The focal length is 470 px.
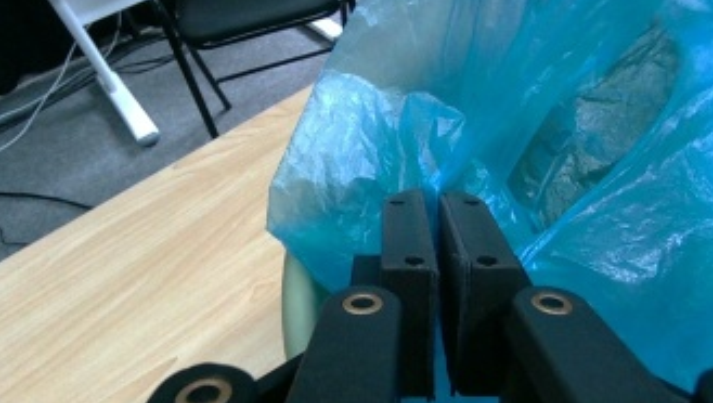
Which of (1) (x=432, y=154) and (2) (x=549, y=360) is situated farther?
(1) (x=432, y=154)

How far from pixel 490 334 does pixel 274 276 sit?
0.988 feet

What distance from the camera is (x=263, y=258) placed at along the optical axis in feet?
1.242

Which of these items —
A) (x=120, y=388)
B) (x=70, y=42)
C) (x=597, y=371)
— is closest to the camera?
(x=597, y=371)

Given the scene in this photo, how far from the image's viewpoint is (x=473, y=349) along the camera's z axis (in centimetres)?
7.9

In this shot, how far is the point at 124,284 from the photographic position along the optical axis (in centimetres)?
38.5

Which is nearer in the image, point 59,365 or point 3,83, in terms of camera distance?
point 59,365

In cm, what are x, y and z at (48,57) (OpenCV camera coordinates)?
(-115.6, -54.2, 185.5)

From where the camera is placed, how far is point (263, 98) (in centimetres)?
158.7

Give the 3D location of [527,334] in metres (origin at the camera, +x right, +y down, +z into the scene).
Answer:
(0.025, 0.019, 0.065)

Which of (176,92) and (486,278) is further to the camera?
(176,92)

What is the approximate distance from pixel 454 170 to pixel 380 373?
0.302 ft

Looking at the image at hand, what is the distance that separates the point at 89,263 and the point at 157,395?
1.320 feet

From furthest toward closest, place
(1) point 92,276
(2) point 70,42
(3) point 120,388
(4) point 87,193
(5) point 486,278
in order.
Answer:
(2) point 70,42, (4) point 87,193, (1) point 92,276, (3) point 120,388, (5) point 486,278

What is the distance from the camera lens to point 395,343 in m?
0.063

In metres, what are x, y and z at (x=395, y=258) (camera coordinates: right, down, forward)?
(0.007, 0.010, 0.082)

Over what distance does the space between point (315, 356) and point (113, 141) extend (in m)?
1.701

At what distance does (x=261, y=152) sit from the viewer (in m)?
0.465

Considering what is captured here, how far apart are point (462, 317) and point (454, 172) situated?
0.225ft

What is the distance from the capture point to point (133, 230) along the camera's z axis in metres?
0.423

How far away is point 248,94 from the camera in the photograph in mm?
1620

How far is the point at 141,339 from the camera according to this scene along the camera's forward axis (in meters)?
0.349
